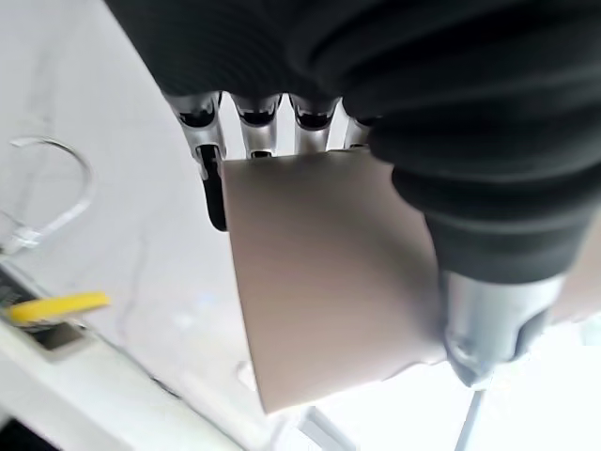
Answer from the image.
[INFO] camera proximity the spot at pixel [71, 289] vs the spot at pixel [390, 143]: the spot at pixel [390, 143]
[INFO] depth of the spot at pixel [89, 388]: 18 in
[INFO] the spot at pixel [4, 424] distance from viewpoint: 13 in
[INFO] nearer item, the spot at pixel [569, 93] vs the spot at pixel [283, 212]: the spot at pixel [569, 93]
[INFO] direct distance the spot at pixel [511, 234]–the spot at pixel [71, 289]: 41 in
